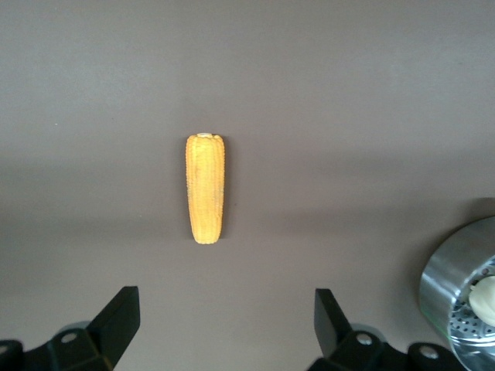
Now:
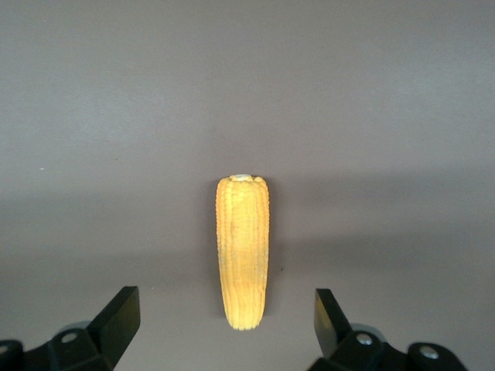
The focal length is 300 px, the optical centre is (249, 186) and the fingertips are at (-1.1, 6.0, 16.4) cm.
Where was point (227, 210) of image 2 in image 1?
[193, 157]
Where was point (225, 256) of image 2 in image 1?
[191, 190]
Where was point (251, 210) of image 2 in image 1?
[210, 158]
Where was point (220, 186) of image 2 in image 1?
[188, 140]
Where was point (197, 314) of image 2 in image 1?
[173, 236]
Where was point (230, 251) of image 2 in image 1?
[195, 186]
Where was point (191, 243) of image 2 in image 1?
[168, 183]
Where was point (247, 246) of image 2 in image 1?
[207, 183]
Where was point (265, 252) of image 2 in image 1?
[220, 188]
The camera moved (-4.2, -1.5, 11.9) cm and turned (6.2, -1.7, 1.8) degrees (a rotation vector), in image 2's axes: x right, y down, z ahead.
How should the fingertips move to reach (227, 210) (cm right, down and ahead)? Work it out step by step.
In image 1: (193, 157)
Lens distortion: small
Without the rotation = (193, 157) rotated by (-6.2, 1.7, -1.8) degrees = (202, 191)
Parallax in x = 202 − 227 = -25 px
Pixels from centre = 202 − 249 = -47 px
Depth = (focal length × move right − pixels from centre × move ahead) ÷ parallax = (300 × (-4.2) − (-47) × 11.9) ÷ (-25) = (-1260 − (-559.3)) ÷ (-25) = -700.7 ÷ (-25) = 28.0 cm
Right of the camera = (x − centre x) × depth ÷ focal length = (227 − 249) × 28.0 ÷ 300 = -2.1 cm
Down from the camera = (y − centre y) × depth ÷ focal length = (210 − 186) × 28.0 ÷ 300 = 2.2 cm
Offset = (right, down, depth) − fingertips = (-2.1, 2.2, 28.0) − (-1.1, 6.0, 16.4) = (-1.0, -3.8, 11.6) cm
Between the fingers? no
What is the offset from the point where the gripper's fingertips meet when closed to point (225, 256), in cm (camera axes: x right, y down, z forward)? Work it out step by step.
In image 1: (191, 190)
Lens distortion: small
Without the rotation = (191, 190) rotated by (-6.2, 1.7, -1.8) degrees = (200, 224)
Parallax in y = 224 − 256 = -32 px
Pixels from centre = 224 − 186 = 38 px
Depth = (focal length × move down − pixels from centre × move ahead) ÷ parallax = (300 × (-1.5) − 38 × 11.9) ÷ (-32) = (-450 − 452.2) ÷ (-32) = -902.2 ÷ (-32) = 28.2 cm
Right of the camera = (x − centre x) × depth ÷ focal length = (225 − 249) × 28.2 ÷ 300 = -2.3 cm
Down from the camera = (y − centre y) × depth ÷ focal length = (256 − 186) × 28.2 ÷ 300 = 6.6 cm
Offset = (right, down, depth) − fingertips = (-2.3, 6.6, 28.2) − (-1.1, 6.0, 16.4) = (-1.2, 0.6, 11.8) cm
Between the fingers? no
